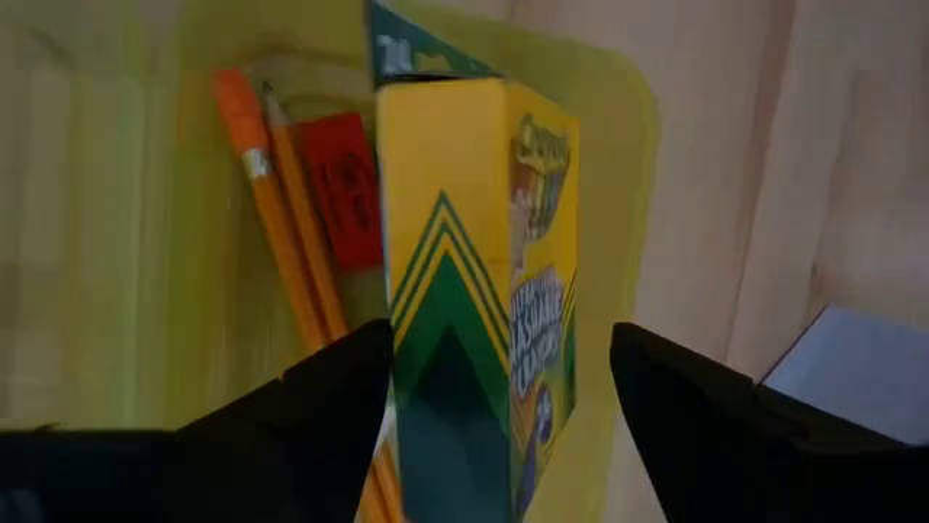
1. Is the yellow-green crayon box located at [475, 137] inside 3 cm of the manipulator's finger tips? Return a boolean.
false
